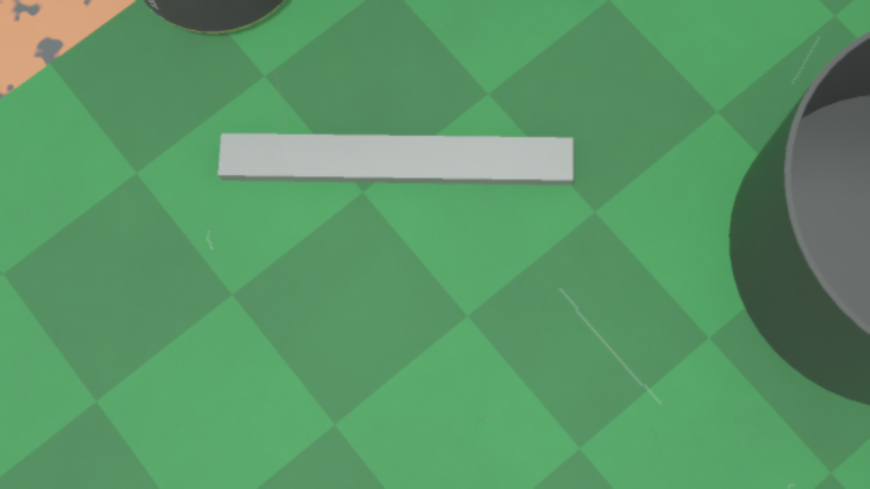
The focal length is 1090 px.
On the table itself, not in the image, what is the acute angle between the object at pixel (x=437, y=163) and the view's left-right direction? 1°.
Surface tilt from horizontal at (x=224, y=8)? 90°.
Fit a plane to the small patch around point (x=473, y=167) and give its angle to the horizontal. 0°.
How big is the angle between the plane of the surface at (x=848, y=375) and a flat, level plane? 90°.
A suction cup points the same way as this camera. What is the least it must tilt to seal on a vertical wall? 75°.
